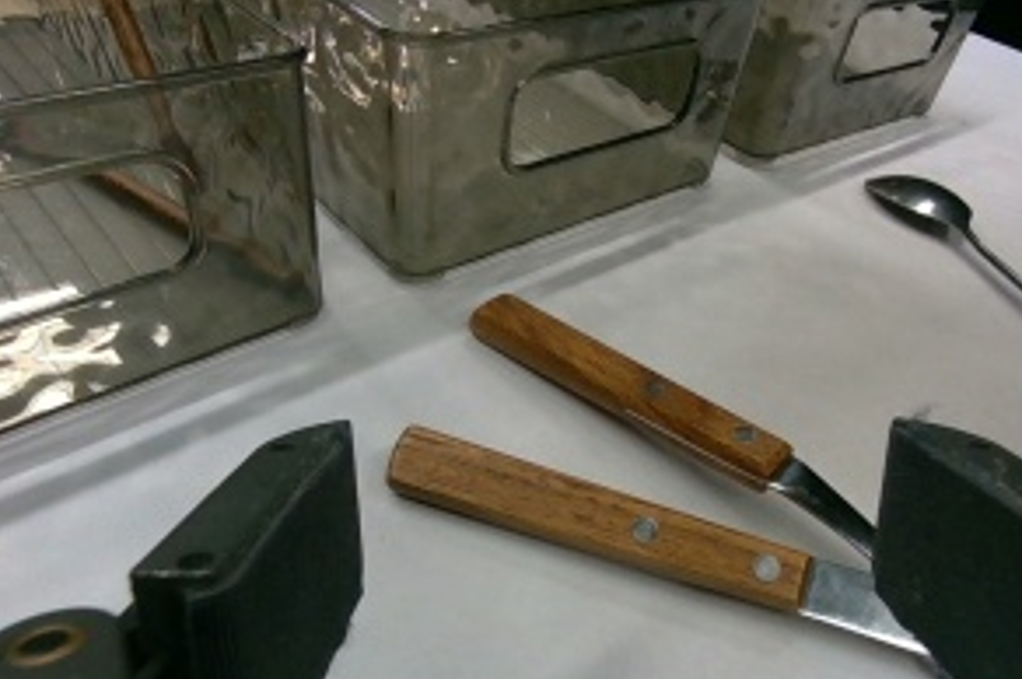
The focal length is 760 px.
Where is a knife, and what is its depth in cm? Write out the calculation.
Location: (453, 474)
Edge pixels: (653, 570), (673, 511)
Apparent size = √((673 - 653)² + (570 - 511)²) = 62 px
Physical size ≈ 1.4 cm
Distance = focal length × physical size / apparent size = 760 × 1.4 / 62 = 17.2 cm
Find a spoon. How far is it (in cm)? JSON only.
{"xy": [932, 211], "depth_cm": 31.0}
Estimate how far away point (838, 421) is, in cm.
22.2
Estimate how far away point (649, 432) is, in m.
0.198
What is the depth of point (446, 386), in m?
0.211
